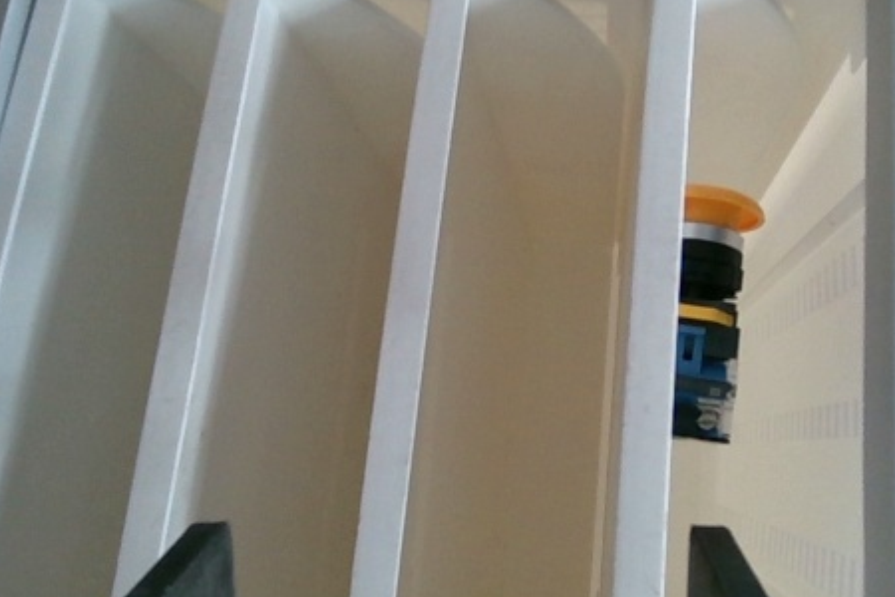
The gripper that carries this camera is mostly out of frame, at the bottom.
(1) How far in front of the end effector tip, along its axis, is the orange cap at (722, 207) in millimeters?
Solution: 77 mm forward.
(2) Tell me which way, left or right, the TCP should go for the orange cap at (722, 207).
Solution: Right, as far as I can tell.
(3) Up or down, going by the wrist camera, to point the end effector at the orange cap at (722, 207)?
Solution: The answer is up.
